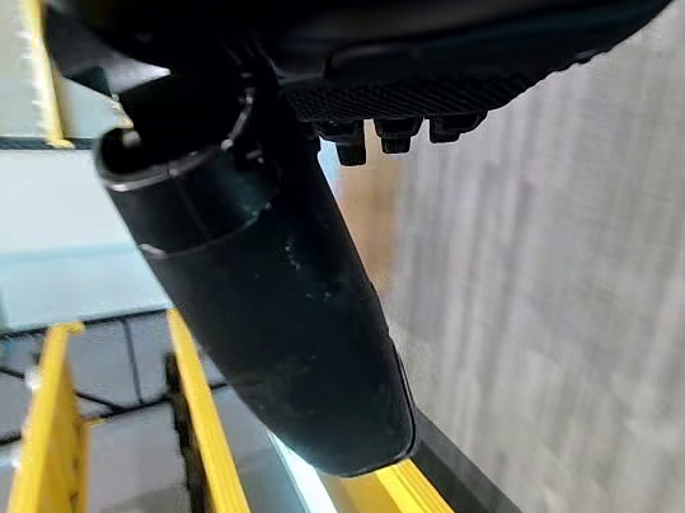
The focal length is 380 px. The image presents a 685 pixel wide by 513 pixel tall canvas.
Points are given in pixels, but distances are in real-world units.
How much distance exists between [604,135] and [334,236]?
68.1cm

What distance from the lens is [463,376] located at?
89.7 centimetres

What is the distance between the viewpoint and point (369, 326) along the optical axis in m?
0.069

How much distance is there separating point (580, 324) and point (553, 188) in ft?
0.783

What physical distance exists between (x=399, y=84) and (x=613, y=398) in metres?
0.732

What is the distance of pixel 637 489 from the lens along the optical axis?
58.2 cm

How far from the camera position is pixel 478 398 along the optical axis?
2.830 ft

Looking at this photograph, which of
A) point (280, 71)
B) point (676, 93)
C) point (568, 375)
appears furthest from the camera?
point (568, 375)

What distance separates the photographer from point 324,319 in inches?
2.47

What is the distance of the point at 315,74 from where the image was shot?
0.177ft

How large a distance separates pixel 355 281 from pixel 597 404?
739 mm

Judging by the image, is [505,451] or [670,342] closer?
[670,342]

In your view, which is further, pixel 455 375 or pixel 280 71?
pixel 455 375

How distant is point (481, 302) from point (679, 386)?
1.184 ft

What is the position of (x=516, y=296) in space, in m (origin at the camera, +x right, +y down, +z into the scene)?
(0.345, 0.079, 0.748)

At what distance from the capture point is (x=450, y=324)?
92.1 centimetres

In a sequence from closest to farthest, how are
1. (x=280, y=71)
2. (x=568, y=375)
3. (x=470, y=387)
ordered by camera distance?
1. (x=280, y=71)
2. (x=568, y=375)
3. (x=470, y=387)

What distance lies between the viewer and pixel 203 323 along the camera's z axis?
61 mm

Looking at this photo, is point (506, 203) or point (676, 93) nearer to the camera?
point (676, 93)

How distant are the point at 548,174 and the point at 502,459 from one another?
59.9cm

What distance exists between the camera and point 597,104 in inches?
22.91

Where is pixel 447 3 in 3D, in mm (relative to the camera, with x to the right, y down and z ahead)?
(12, -30, 44)

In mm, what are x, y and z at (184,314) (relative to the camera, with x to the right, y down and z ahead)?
(-25, 9, 62)
